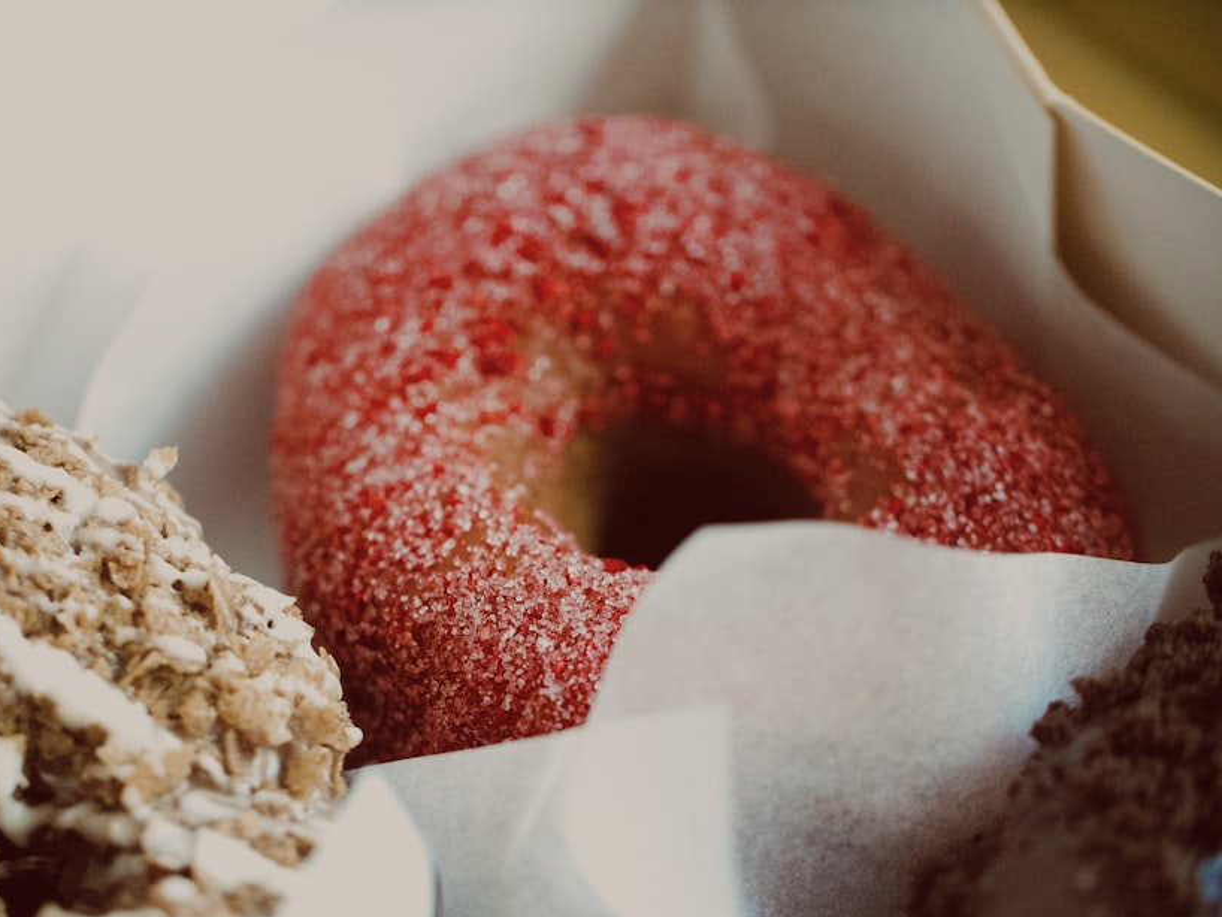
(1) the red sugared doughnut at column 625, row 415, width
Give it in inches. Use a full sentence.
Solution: The real width of the red sugared doughnut at column 625, row 415 is roughly 3.1 in.
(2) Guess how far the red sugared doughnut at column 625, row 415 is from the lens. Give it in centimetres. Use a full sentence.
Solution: The estimated depth of the red sugared doughnut at column 625, row 415 from the camera is 21.3 cm.
